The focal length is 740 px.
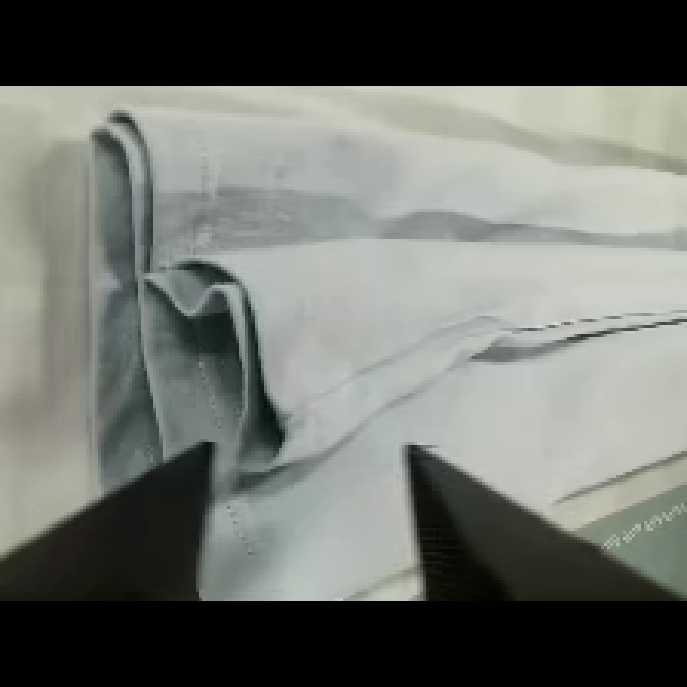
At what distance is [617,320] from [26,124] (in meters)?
0.304

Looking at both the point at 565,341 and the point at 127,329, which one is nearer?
the point at 127,329

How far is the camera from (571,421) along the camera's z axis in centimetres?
36.0

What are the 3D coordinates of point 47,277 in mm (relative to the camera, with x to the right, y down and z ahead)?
(-64, -18, 172)

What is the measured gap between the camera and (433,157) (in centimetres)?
26.0

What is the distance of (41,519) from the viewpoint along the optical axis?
0.177 m

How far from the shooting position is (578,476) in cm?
37.4

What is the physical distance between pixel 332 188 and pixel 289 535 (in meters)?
0.110

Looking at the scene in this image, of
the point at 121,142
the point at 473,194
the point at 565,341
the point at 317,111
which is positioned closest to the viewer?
the point at 121,142

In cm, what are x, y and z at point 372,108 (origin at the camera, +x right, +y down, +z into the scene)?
(1.7, -8.0, 24.0)

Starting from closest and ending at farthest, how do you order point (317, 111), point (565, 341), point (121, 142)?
point (121, 142)
point (317, 111)
point (565, 341)

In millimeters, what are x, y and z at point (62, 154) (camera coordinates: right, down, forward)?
(-60, -47, 171)

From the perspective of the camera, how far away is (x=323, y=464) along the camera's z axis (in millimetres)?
243

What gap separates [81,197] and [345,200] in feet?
0.284

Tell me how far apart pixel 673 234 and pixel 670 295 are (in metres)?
0.034

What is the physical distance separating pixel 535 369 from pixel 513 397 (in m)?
0.019

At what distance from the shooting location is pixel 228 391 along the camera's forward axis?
21.1 cm

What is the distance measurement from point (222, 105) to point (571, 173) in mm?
188

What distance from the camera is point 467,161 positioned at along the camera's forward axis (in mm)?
273

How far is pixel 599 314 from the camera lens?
1.172ft

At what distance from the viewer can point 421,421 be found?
0.905 ft

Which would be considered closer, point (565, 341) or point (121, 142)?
point (121, 142)

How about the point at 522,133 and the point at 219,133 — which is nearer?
the point at 219,133
